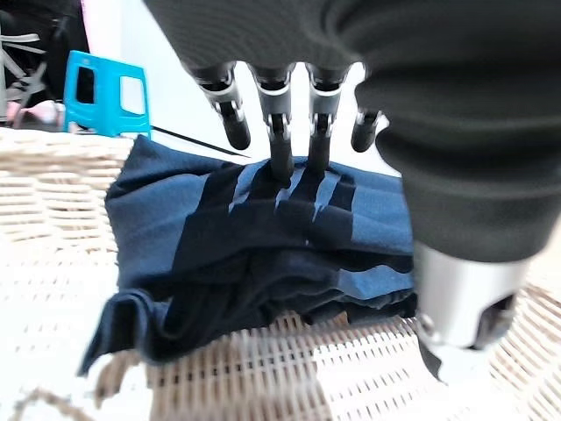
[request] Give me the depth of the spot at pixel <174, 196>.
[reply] 14.0 cm
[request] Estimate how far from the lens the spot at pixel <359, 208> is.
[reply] 16.0 cm
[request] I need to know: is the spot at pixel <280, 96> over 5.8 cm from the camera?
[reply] yes
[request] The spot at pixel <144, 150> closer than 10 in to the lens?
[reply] yes
